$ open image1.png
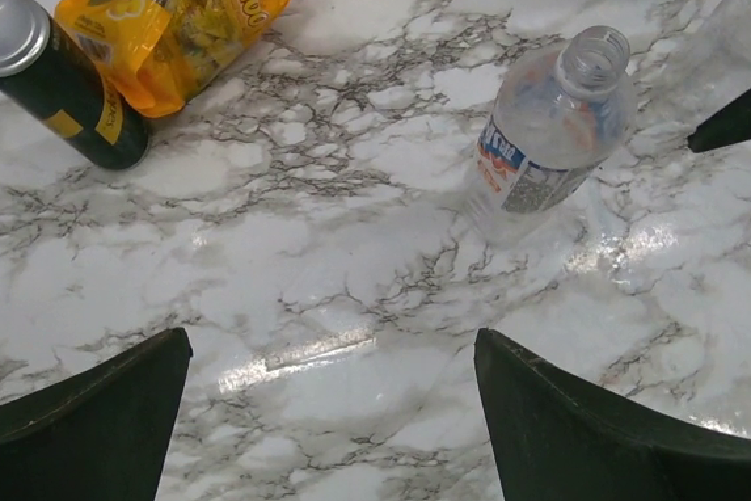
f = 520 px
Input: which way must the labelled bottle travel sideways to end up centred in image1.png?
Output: Left.
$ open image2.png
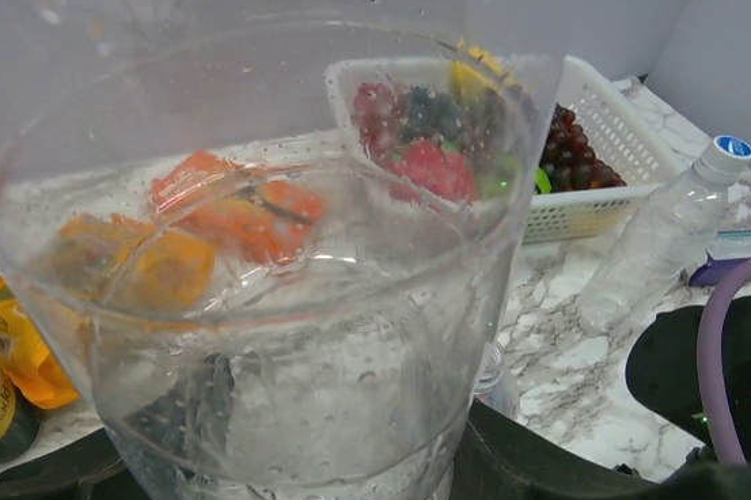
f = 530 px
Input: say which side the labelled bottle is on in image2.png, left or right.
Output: Right.
